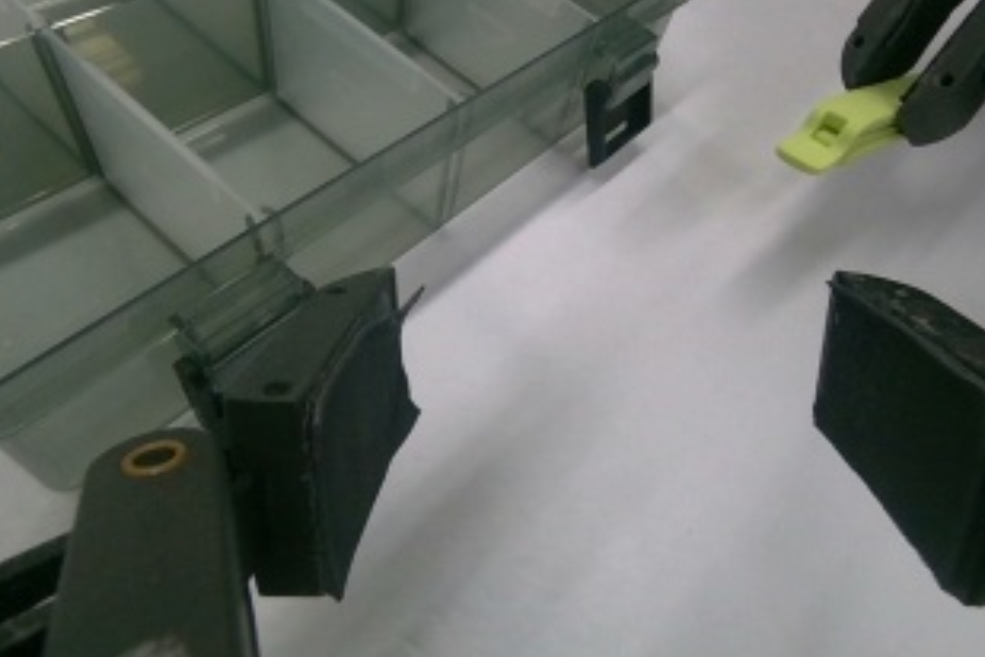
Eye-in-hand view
How far away from the viewer does the yellow-green plastic clip sit? Report lengths in millimetres. Answer: around 159 millimetres
Judging by the image, how wide do you think the yellow-green plastic clip is? Report lengths in millimetres. Answer: around 16 millimetres
